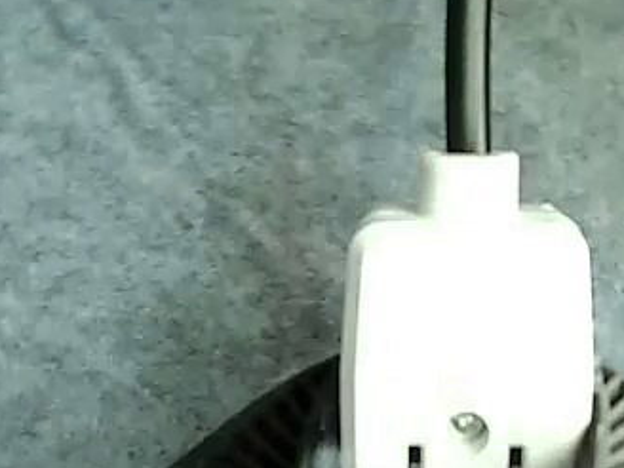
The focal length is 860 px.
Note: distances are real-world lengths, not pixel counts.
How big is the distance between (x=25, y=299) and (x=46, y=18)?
0.157ft

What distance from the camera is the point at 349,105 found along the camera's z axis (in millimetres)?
147

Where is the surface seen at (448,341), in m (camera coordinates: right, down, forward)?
(0.016, 0.013, 0.103)

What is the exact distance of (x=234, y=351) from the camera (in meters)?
0.156

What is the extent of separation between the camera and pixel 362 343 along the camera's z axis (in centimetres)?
10.4

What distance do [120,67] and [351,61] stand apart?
38mm

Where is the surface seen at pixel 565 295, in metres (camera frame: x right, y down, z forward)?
(0.031, 0.008, 0.102)

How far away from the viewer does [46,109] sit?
0.496ft

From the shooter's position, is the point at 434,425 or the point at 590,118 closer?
the point at 434,425

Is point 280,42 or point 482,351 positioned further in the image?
point 280,42

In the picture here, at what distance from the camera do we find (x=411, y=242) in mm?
104

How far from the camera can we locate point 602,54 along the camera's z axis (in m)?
0.142

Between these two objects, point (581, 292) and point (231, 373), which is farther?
point (231, 373)

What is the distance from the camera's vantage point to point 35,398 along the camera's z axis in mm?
160

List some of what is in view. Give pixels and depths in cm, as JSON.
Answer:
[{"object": "grey carpet", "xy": [58, 92], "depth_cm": 15.1}, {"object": "white held socket", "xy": [468, 415], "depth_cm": 10.3}]

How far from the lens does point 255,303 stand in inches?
6.08

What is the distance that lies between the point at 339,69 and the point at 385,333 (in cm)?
5.8

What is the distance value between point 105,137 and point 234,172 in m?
0.022
